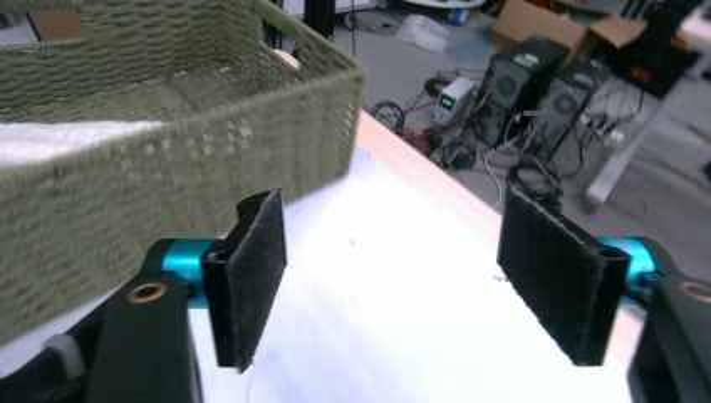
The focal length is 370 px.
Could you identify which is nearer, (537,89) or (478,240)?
(478,240)

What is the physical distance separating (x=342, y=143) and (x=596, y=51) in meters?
2.56

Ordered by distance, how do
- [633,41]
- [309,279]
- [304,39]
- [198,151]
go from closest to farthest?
1. [198,151]
2. [309,279]
3. [304,39]
4. [633,41]

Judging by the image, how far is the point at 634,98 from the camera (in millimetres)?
2067

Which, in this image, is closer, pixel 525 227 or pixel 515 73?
pixel 525 227

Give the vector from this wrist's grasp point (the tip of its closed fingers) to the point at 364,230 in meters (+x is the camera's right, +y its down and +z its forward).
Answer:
(0.000, 0.021, 0.220)

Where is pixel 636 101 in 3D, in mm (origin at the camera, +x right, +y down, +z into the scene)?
(1584, -558, 2035)

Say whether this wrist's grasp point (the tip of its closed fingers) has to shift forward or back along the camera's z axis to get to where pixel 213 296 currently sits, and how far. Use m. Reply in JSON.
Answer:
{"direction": "back", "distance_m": 0.046}

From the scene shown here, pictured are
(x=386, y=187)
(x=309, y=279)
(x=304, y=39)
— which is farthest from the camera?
(x=386, y=187)

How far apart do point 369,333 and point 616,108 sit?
7.382 ft

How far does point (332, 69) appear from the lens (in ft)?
1.05

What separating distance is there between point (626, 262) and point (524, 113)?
1.53 metres

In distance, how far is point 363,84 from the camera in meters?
0.30

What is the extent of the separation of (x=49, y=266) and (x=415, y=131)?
1.48 metres

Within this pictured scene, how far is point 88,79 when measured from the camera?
0.39 meters

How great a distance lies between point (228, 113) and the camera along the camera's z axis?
232 millimetres

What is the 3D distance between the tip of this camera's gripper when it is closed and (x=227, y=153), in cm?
17.5

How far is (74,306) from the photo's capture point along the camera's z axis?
247 millimetres

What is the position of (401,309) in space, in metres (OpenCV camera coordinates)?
(0.036, 0.085, 0.283)

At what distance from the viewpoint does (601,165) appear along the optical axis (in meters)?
1.60

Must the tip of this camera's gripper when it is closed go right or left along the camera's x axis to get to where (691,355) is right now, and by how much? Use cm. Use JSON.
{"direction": "right", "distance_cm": 3.8}

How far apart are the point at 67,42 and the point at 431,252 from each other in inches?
16.12

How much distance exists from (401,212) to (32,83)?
15.35 inches

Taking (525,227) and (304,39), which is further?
(304,39)

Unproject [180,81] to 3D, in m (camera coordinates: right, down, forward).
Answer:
(-0.216, -0.148, 0.449)

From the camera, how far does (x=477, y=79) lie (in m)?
2.04

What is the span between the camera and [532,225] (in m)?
0.09
